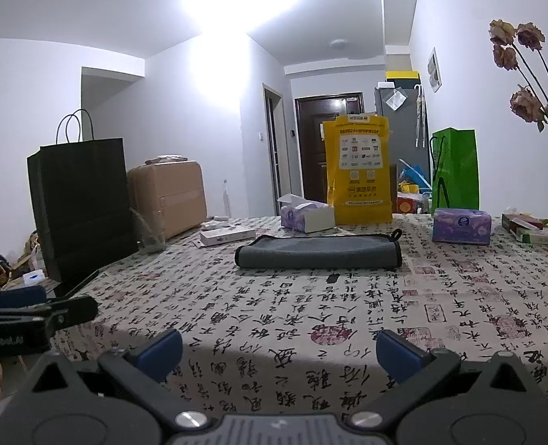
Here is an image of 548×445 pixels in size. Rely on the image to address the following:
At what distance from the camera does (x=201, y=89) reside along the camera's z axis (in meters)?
3.15

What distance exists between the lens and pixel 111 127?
11.827 ft

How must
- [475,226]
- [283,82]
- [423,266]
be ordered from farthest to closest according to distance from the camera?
[283,82], [475,226], [423,266]

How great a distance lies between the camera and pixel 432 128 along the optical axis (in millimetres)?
2676

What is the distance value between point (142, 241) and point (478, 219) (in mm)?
808

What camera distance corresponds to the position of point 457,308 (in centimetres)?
30.0

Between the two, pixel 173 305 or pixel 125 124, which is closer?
pixel 173 305

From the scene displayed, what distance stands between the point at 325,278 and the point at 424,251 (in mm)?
226

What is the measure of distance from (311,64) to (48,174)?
483.3 centimetres

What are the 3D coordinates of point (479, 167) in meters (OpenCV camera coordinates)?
(1.146, -0.351, 1.373)

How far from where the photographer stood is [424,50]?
2.26 meters

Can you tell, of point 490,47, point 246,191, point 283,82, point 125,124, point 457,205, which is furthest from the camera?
point 283,82

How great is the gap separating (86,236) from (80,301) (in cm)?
53.9

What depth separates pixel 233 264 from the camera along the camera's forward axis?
56.6 cm

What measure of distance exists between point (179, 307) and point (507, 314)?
433 mm

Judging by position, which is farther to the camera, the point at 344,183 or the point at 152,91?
the point at 152,91

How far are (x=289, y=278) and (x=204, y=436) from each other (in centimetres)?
42.2

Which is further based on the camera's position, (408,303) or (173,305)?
(173,305)

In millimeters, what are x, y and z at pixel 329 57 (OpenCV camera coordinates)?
(862, -2689, 4239)

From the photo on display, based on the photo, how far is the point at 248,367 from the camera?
0.27 m

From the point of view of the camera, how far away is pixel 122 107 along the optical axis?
3.50m

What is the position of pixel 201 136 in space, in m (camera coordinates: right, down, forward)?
(-0.817, -0.987, 3.235)

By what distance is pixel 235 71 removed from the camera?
300.9 cm
